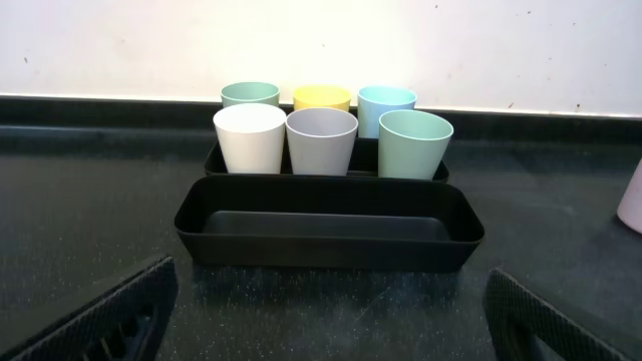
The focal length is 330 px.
Q: From the image, estimate how long the black tray @ (377, 224) really is.
A: About 10.3 inches.
Q: How far should the jaws open to grab the grey cup @ (322, 126)?
A: About 2.6 inches.
Q: Please tell me the depth of the pink cup @ (629, 210) as seen from the camera.
A: About 13.5 inches.
Q: Can you tell how far the blue cup @ (375, 105) is from the camera?
A: About 15.3 inches.
